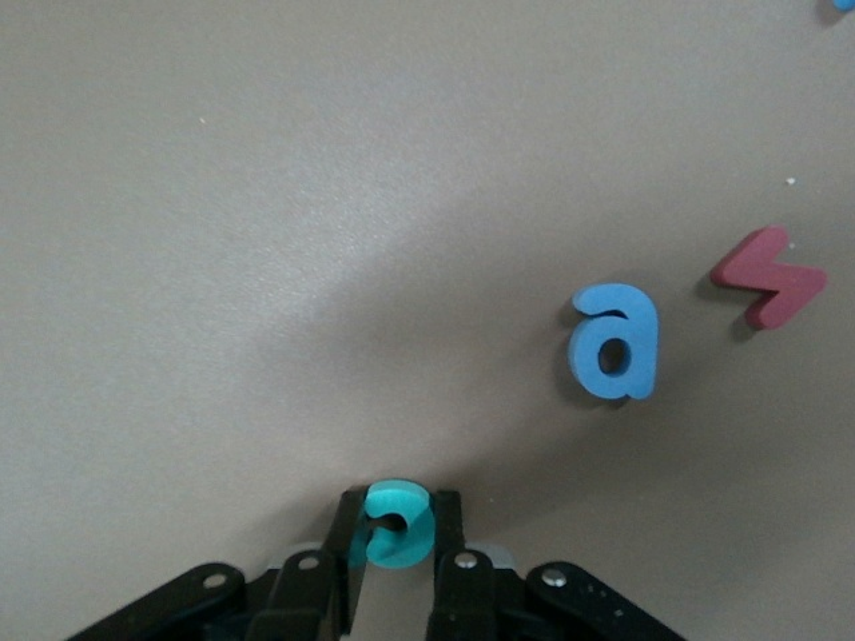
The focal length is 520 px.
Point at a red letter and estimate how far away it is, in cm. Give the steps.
Location: (770, 278)
Endpoints: (738, 245), (798, 310)
Span in the image = sqrt((798 - 738)^2 + (310 - 245)^2) = 88 px
Real span: about 2.6 cm
Depth = focal length * real span / span in the image = 520 * 2.6 / 88 = 15.4 cm
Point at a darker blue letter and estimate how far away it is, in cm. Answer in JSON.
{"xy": [615, 342], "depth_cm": 15.4}
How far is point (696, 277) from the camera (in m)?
0.154
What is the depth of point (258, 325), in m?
0.156
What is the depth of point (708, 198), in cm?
15.2
